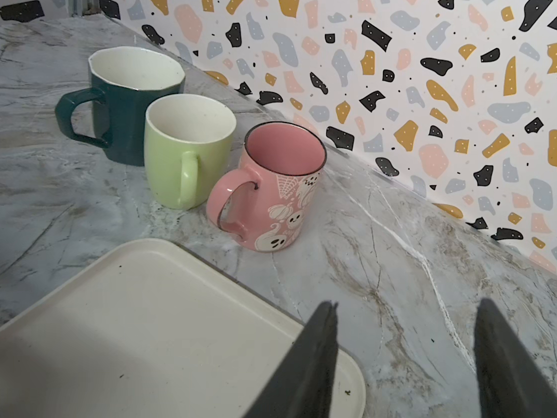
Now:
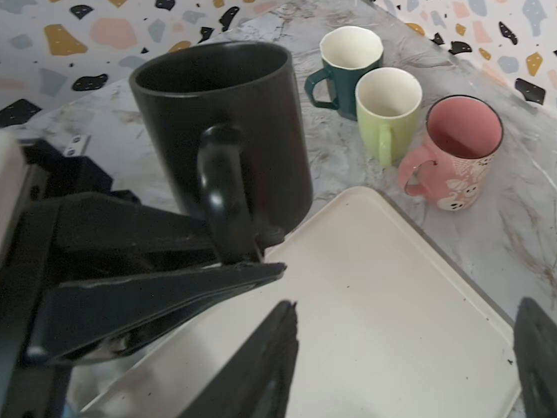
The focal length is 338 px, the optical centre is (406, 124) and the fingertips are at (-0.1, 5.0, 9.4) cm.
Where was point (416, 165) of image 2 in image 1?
[233, 188]
